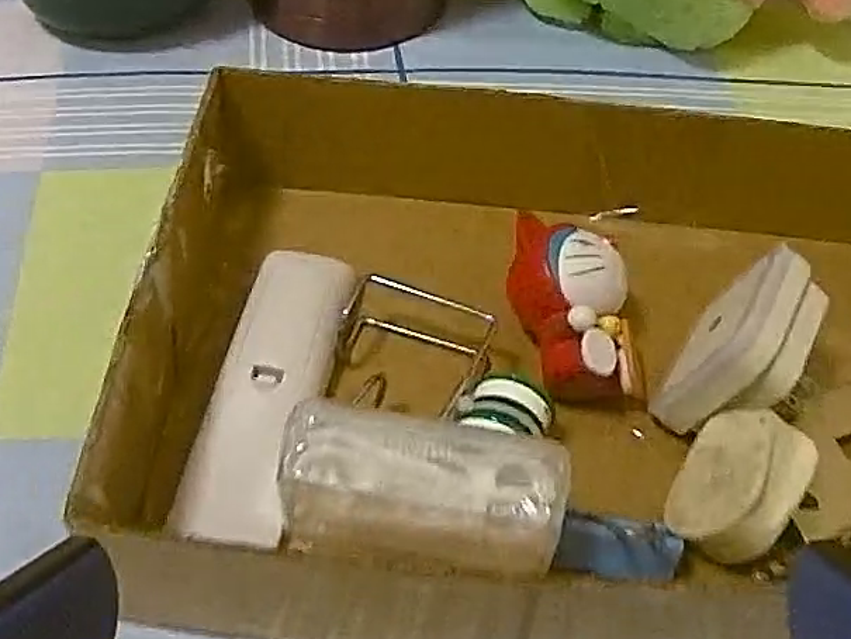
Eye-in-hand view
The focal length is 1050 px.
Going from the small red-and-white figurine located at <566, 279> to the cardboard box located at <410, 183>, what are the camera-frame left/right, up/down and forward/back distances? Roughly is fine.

left by 6cm; up by 4cm; forward by 7cm

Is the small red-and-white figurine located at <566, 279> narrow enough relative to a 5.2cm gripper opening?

yes

